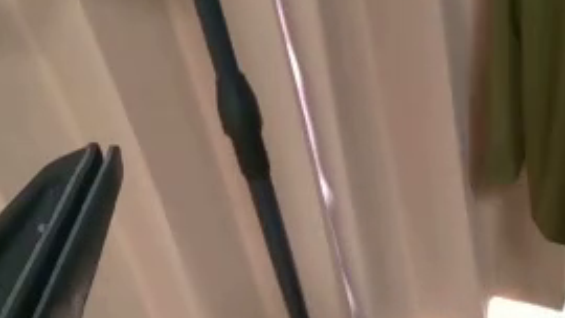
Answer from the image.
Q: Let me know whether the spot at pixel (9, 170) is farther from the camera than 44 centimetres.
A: Yes
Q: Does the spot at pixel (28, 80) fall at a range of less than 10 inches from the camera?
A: No
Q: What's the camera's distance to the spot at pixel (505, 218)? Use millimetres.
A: Maybe 997 millimetres.
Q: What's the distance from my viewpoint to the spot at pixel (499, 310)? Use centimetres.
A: 113 centimetres.
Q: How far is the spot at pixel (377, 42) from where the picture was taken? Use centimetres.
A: Around 79 centimetres.
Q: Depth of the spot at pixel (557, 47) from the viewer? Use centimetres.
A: It's roughly 66 centimetres from the lens.
